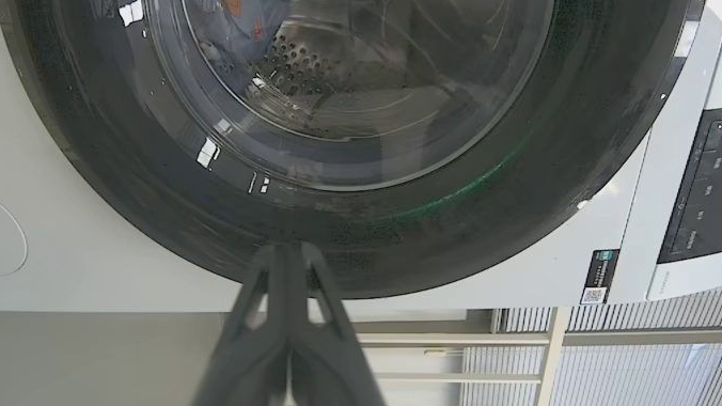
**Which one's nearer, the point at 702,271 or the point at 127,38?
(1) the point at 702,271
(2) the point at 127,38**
2

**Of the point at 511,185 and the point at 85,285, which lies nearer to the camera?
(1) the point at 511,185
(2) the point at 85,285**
1

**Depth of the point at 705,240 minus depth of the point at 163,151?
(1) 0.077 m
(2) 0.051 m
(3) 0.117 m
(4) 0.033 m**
1

